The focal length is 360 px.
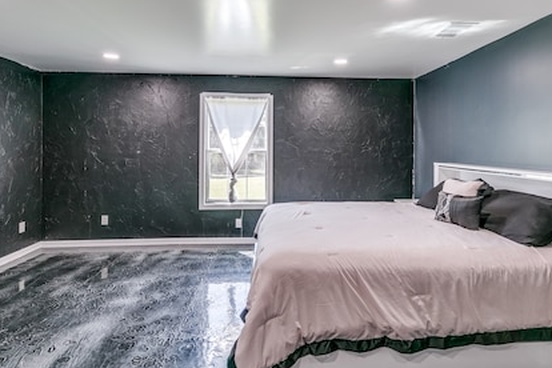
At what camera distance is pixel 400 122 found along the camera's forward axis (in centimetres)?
515

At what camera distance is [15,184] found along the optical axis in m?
4.54

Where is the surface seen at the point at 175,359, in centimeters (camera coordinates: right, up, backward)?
(-64, -111, -251)

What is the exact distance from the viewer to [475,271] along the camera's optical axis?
204 cm

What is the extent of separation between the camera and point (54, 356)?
8.41 ft

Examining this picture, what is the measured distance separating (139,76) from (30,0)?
8.22ft

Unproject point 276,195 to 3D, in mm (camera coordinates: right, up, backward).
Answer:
(22, -138, -5209)

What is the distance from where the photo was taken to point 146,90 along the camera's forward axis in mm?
4979

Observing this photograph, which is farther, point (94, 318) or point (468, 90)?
point (468, 90)

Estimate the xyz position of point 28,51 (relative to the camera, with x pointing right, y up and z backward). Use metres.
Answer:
(-2.61, 1.42, -3.86)

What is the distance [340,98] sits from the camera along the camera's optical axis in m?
5.09

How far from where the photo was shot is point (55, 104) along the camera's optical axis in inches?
195

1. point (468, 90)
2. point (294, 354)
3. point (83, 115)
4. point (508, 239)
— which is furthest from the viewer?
point (83, 115)

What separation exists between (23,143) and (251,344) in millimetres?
4233

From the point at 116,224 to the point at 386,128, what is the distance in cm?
398

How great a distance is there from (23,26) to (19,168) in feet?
7.10

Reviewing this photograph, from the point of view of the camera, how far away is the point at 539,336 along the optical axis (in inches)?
80.6

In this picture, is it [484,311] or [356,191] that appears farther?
[356,191]

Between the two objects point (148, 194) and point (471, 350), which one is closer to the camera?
point (471, 350)

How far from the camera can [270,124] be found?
16.8ft

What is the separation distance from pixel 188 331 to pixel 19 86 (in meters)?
3.73

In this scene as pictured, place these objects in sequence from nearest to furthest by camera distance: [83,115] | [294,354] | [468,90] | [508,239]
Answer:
1. [294,354]
2. [508,239]
3. [468,90]
4. [83,115]

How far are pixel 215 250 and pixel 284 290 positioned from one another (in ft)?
10.3
